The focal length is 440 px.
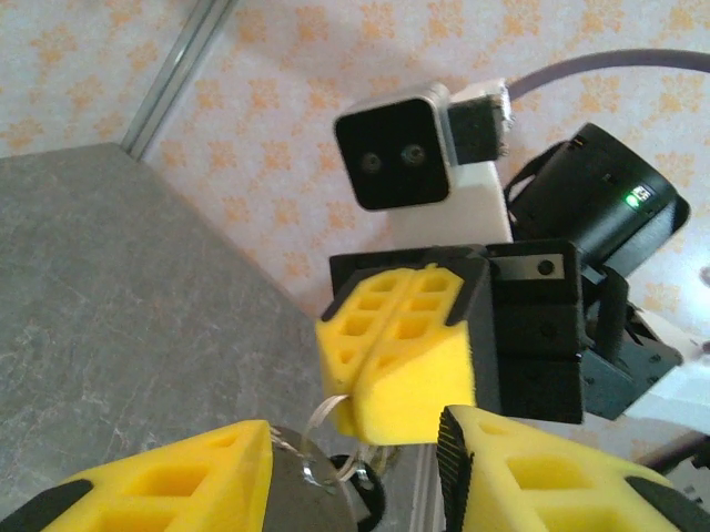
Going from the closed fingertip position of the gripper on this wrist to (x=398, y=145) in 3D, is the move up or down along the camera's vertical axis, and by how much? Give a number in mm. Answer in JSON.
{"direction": "up", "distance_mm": 80}

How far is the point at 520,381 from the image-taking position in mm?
167

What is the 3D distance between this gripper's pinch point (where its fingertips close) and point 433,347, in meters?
0.034

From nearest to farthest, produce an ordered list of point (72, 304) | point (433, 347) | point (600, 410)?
1. point (433, 347)
2. point (600, 410)
3. point (72, 304)

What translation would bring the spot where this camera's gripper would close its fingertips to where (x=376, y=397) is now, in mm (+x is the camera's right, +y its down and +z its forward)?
(6, -1, 18)

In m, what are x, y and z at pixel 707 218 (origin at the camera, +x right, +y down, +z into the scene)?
(0.484, -0.065, 0.585)

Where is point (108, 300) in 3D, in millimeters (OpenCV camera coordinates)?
(-278, 39, 498)

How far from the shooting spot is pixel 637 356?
0.842ft

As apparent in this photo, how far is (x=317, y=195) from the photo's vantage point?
2.329 feet

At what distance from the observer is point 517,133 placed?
1.982 ft

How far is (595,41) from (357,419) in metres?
0.621

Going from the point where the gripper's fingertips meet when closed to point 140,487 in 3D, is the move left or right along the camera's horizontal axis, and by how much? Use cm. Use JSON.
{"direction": "left", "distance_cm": 3.4}

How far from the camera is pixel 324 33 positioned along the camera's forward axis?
24.34 inches

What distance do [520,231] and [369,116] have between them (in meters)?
0.113

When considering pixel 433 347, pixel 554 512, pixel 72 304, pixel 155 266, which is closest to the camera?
pixel 554 512

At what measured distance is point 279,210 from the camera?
0.736 m

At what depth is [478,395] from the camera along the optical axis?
4.95 inches

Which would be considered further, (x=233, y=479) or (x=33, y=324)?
(x=33, y=324)

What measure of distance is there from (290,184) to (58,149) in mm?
333

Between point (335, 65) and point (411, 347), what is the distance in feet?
1.969

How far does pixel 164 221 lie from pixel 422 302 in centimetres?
60.8

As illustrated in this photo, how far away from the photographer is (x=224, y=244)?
721 millimetres

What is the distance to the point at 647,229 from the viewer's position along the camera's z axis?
0.718ft

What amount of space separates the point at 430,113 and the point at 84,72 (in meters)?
0.572

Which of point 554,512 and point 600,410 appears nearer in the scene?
point 554,512

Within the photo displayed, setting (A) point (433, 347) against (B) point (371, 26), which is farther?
(B) point (371, 26)

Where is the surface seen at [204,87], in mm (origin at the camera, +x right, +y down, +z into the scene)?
(-230, -286, 689)
